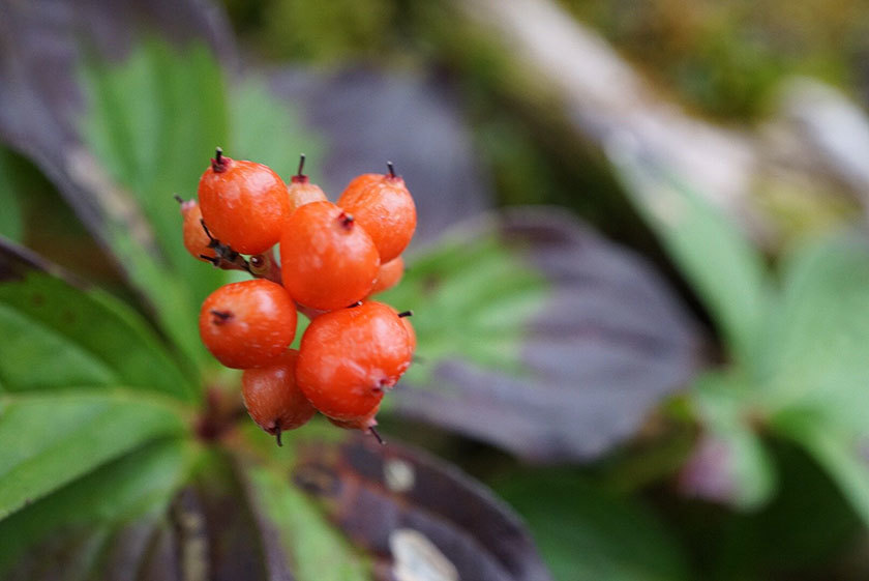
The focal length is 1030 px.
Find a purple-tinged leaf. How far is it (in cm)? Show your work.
Pixel: (542, 336)
Opposite edges: (387, 298), (697, 354)
Size in pixels = sqrt((697 - 387)**2 + (354 - 298)**2) = 315 px
Actual size ~ 2.8 cm
Depth = focal length * actual size / size in pixels = 1030 * 2.8 / 315 = 9.2 cm
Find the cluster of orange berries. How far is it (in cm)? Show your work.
Pixel: (307, 287)
Opposite edges: (264, 165), (349, 428)
Size in pixels = sqrt((349 - 264)**2 + (428 - 165)**2) = 276 px
Actual size ~ 1.6 cm
Depth = focal length * actual size / size in pixels = 1030 * 1.6 / 276 = 6.0 cm
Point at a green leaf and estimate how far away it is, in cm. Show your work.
Pixel: (171, 158)
Opposite edges: (165, 329), (180, 50)
Size in pixels = sqrt((180 - 165)**2 + (329 - 50)**2) = 279 px
Actual size ~ 2.3 cm
Depth = focal length * actual size / size in pixels = 1030 * 2.3 / 279 = 8.5 cm
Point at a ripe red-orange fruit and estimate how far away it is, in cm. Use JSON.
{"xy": [352, 359], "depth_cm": 5.9}
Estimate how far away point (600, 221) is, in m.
0.14
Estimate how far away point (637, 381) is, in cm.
9.4
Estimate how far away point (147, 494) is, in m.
0.07
